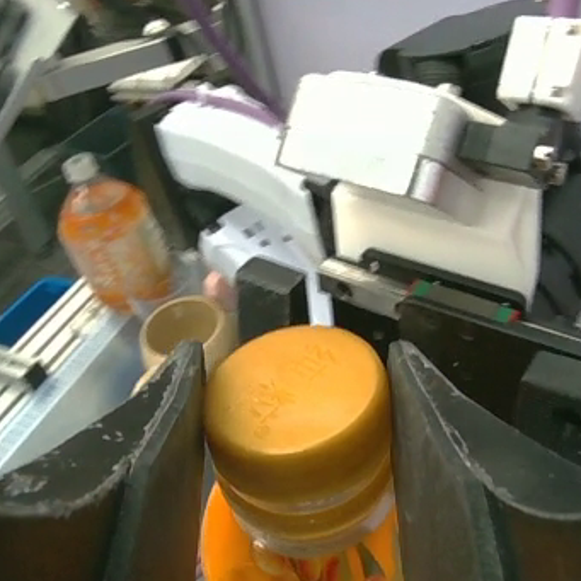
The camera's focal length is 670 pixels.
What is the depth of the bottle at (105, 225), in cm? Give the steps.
Actual size: about 18.1 cm
Endpoints: (73, 156), (140, 298)
Size in the image = sqrt((140 - 73)^2 + (298 - 156)^2) = 157 px
Depth = focal length * actual size / size in the image = 670 * 18.1 / 157 = 77.2 cm
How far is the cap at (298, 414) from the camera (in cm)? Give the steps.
Actual size: about 4.1 cm
Endpoints: (298, 327), (298, 540)
Size in the image = 540 - 327 = 213 px
Depth = focal length * actual size / size in the image = 670 * 4.1 / 213 = 12.9 cm
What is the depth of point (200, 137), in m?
0.42
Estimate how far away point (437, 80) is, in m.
0.21
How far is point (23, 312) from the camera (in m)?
1.43
